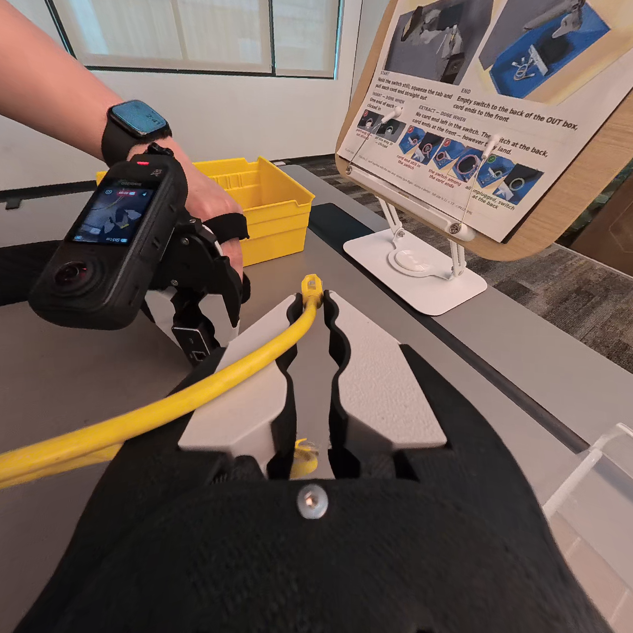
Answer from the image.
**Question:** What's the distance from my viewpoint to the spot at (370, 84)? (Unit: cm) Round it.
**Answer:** 38 cm

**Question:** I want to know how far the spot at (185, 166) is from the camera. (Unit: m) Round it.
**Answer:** 0.23 m

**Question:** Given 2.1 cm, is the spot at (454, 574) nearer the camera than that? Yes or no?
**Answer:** No

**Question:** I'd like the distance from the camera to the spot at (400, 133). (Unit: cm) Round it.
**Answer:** 34 cm

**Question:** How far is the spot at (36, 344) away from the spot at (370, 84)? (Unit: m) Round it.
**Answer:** 0.55 m

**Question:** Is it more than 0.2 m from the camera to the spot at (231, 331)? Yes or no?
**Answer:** Yes

